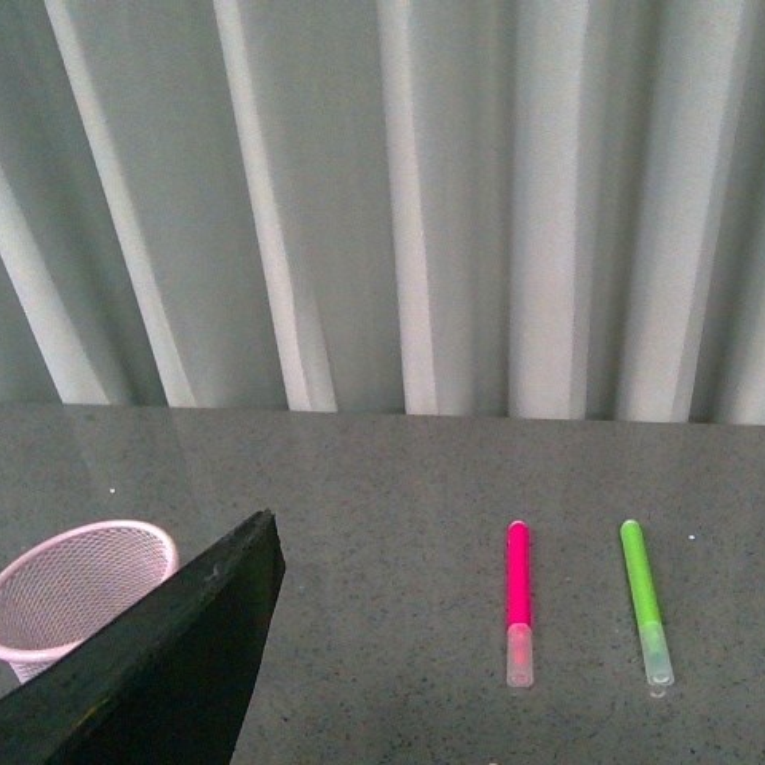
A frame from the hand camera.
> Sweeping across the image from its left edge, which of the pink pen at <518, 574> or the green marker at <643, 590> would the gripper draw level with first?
the pink pen
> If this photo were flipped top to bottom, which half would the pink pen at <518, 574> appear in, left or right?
right
